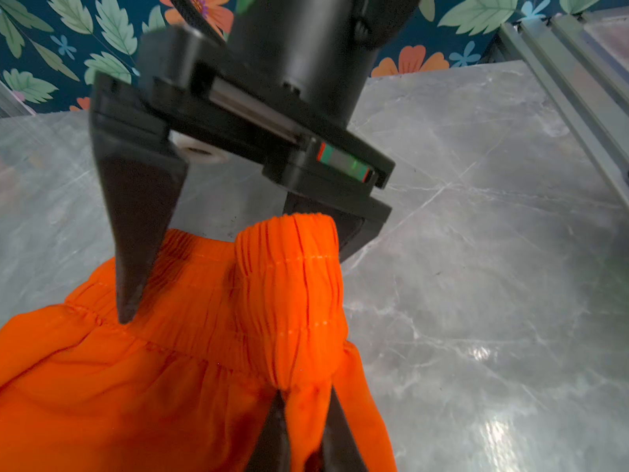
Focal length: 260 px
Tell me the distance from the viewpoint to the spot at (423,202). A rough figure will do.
about 20 cm
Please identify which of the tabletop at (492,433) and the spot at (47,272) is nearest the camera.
the tabletop at (492,433)
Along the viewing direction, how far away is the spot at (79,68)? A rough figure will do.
about 38 cm
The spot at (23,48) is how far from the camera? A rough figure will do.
about 36 cm
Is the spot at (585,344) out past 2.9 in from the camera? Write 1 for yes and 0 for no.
1
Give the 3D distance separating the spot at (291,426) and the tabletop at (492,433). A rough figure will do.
about 11 cm
